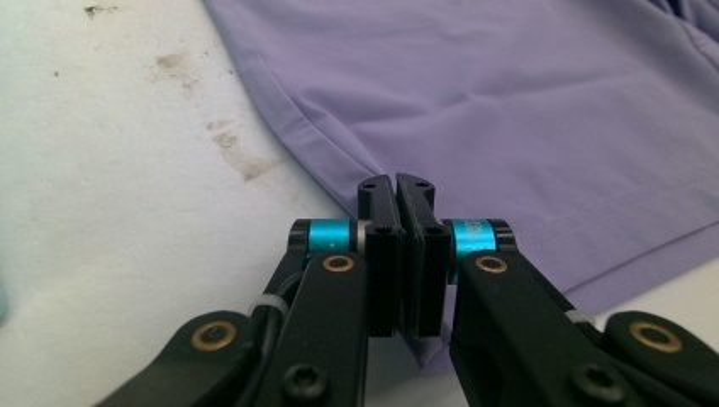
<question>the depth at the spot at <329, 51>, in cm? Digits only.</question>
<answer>16.6</answer>
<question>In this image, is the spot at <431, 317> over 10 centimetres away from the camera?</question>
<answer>no</answer>
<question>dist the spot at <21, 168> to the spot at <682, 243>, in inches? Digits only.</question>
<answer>8.8</answer>
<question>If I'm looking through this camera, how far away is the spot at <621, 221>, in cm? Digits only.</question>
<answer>13.0</answer>
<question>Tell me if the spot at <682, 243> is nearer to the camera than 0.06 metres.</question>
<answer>no</answer>
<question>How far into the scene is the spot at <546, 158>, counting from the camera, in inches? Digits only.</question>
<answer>5.7</answer>
